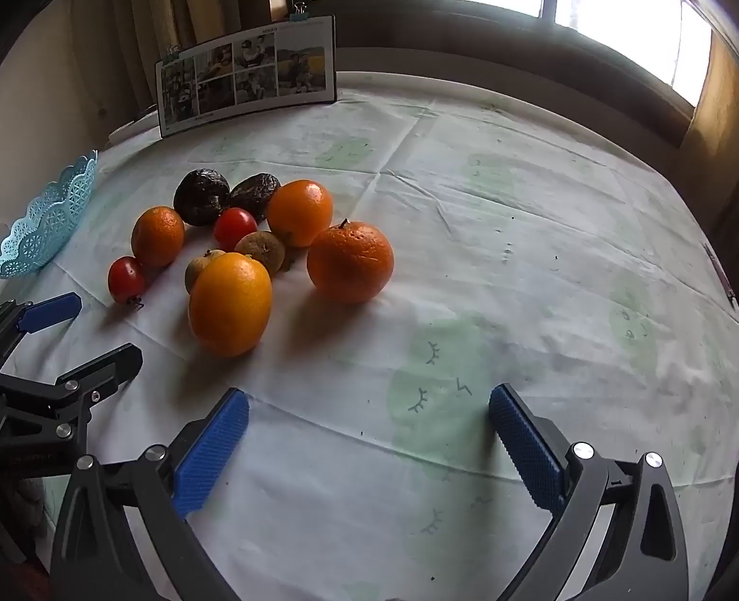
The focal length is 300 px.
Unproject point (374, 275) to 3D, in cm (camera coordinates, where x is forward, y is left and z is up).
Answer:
(12.3, -0.2, 1.0)

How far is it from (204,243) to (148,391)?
0.333 feet

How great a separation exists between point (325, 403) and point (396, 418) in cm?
2.9

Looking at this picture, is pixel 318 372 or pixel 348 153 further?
pixel 348 153

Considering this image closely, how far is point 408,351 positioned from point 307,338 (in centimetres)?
4.5

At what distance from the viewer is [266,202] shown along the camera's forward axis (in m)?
0.167

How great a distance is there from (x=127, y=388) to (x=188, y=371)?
4.3 cm

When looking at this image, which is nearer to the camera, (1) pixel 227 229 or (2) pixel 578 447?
(2) pixel 578 447

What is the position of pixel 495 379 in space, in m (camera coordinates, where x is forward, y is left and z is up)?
(0.115, -0.054, -0.033)

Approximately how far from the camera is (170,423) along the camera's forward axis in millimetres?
102

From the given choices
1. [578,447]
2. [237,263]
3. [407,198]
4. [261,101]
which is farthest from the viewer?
[261,101]

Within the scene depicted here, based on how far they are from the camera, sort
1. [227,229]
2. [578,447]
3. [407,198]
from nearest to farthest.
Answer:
[578,447] < [227,229] < [407,198]

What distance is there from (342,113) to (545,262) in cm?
28.6

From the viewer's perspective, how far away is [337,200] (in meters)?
0.189

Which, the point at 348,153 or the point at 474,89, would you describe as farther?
the point at 474,89

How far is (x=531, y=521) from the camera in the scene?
0.077 meters

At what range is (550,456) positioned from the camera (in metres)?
0.062

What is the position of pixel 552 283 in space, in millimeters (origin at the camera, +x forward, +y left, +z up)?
(145, -105, 10)

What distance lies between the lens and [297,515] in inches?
3.30

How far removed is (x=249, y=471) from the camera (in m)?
0.093

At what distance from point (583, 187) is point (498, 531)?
0.954ft

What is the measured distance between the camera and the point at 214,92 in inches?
12.10

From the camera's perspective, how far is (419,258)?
0.511 feet
